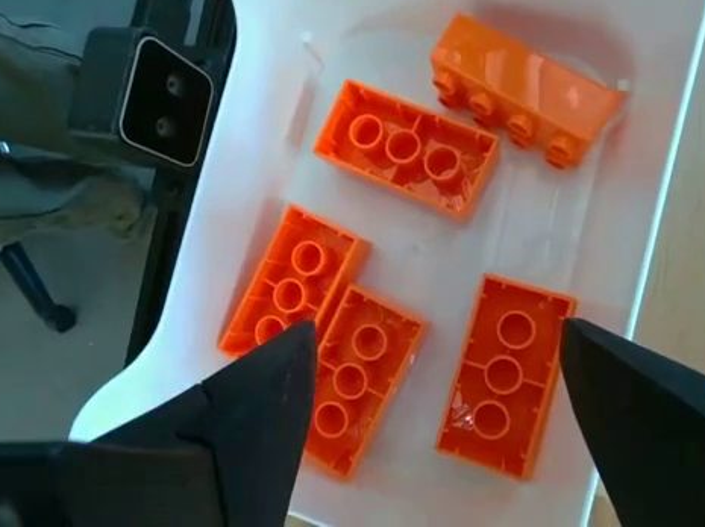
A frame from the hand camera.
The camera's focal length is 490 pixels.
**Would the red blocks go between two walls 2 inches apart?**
Yes

